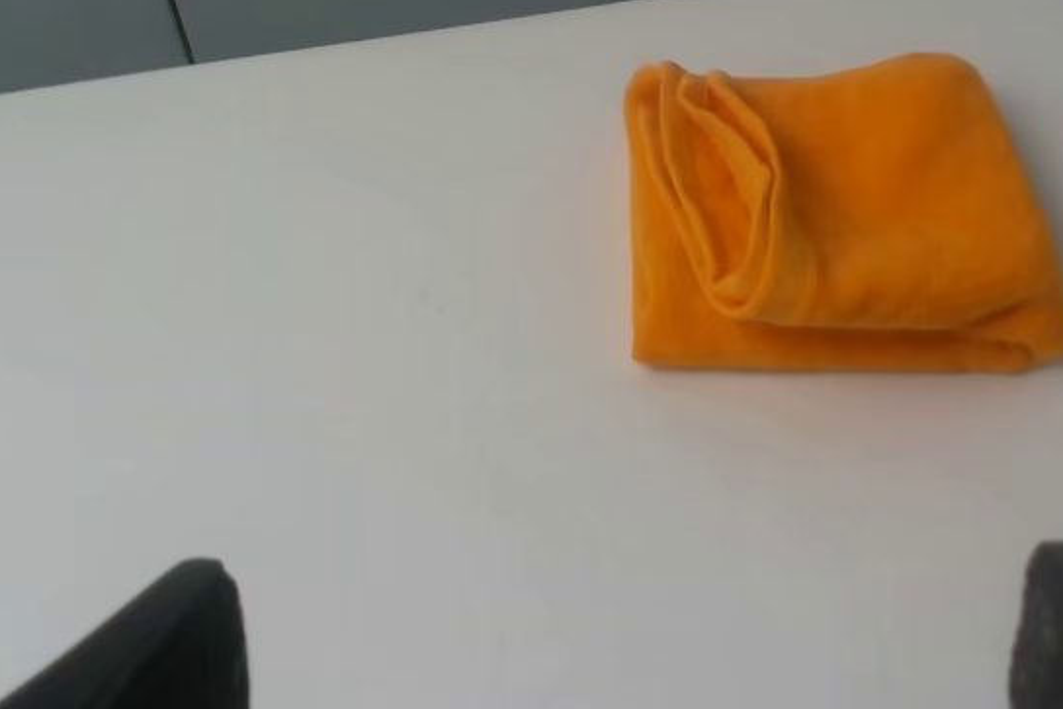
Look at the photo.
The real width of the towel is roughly 0.175 m.
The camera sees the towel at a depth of 0.498 m.
